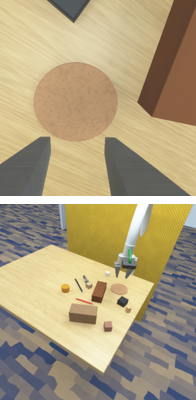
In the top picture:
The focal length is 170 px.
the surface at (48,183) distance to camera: 9.4 inches.
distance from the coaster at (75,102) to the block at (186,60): 4.7 inches.
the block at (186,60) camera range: 6.3 inches.
